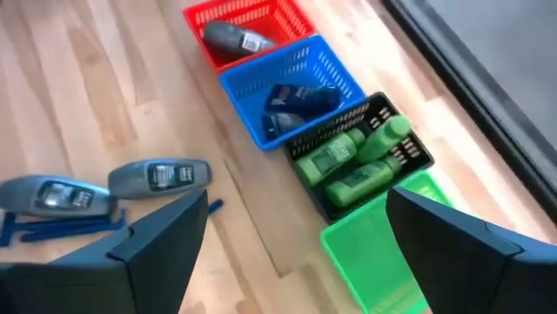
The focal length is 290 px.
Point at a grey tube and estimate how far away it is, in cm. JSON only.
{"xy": [231, 37], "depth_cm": 39.1}
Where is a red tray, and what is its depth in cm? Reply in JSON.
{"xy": [260, 13], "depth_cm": 44.8}
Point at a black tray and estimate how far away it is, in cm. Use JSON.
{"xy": [405, 153], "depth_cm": 36.9}
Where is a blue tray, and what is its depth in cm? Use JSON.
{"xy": [335, 71], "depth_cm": 38.4}
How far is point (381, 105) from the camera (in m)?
0.375
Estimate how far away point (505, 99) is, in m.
0.433
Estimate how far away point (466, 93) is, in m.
0.429
